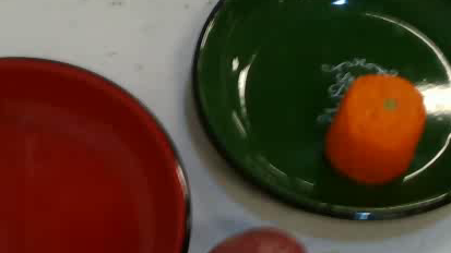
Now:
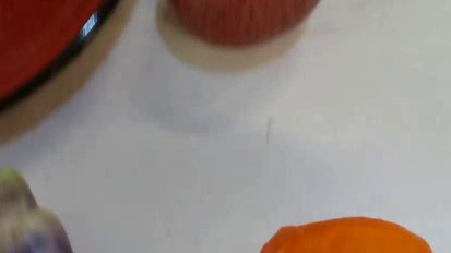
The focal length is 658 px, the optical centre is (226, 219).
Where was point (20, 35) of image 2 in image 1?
out of view
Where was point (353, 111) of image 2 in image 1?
out of view
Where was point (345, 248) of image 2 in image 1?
out of view
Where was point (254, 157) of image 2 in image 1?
out of view
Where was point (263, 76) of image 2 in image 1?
out of view
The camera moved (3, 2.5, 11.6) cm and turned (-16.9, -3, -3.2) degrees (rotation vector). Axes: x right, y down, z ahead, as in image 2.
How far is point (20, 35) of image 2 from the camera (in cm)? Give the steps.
Match in image 1: out of view, so can't triangulate
Estimated depth: about 29.3 cm
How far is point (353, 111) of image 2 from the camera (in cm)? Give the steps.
Match in image 1: out of view, so can't triangulate
Estimated depth: about 28.5 cm
